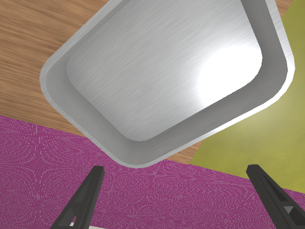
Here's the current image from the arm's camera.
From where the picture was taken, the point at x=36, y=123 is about 32.2 centimeters away.
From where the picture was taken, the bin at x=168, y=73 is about 26.7 centimeters away.
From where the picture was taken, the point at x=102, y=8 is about 17.6 centimeters away.
